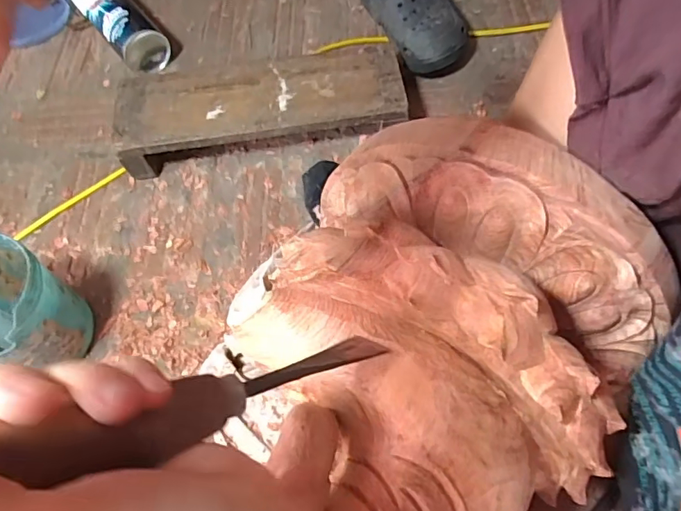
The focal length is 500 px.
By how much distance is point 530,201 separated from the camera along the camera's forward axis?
0.273 meters

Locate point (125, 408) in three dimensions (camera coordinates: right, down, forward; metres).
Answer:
(-0.063, 0.045, 0.146)

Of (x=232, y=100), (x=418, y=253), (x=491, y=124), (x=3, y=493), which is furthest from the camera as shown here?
(x=232, y=100)

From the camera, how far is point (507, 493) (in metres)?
0.251

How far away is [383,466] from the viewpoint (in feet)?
0.766

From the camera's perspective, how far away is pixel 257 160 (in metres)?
0.606

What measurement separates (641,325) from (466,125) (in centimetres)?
15.3

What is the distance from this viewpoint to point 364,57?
59.1cm

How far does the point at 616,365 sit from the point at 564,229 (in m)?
0.105

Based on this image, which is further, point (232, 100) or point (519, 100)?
point (232, 100)

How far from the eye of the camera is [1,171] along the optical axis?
61.0 centimetres

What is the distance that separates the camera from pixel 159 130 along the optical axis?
1.813 feet

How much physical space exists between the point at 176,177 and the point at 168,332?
19.6cm

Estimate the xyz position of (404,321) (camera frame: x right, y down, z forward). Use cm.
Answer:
(3.3, 3.5, 26.6)

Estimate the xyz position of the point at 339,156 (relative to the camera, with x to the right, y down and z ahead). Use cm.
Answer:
(-0.1, -11.9, 60.8)

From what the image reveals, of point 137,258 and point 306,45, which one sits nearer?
point 137,258

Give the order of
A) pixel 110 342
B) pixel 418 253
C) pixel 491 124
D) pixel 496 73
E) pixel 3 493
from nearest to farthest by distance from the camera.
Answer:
pixel 3 493 < pixel 418 253 < pixel 491 124 < pixel 110 342 < pixel 496 73

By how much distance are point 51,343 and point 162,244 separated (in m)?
0.157

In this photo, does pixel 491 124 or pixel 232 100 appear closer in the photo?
pixel 491 124

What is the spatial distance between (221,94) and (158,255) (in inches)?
7.71

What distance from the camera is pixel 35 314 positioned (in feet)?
1.375

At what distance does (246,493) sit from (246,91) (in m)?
0.504

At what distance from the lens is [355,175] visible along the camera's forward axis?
1.111ft
